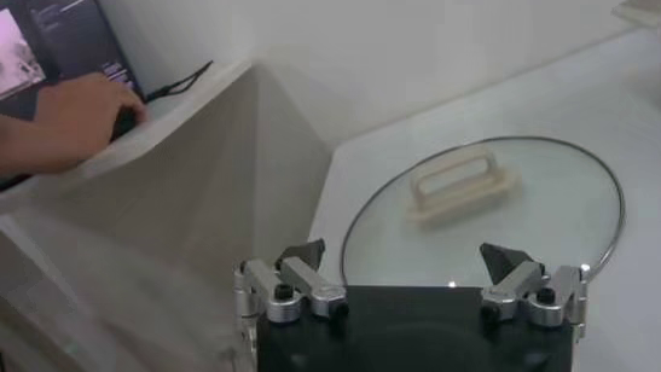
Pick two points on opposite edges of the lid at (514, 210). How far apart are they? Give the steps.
Physical span ≈ 27.9 cm
Edge pixels: (357, 217), (624, 206)
Span in pixels = sqrt((624 - 357)^2 + (217 - 206)^2) = 267 px
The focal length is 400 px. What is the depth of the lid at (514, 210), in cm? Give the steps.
Distance = focal length * physical span / span in pixels = 400 * 27.9 / 267 = 41.8 cm
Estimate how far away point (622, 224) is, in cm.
31.9
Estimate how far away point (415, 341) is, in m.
0.133
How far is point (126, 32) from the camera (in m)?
0.643
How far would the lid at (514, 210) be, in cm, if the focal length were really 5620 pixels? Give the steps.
Distance = focal length * physical span / span in pixels = 5620 * 27.9 / 267 = 587.3 cm
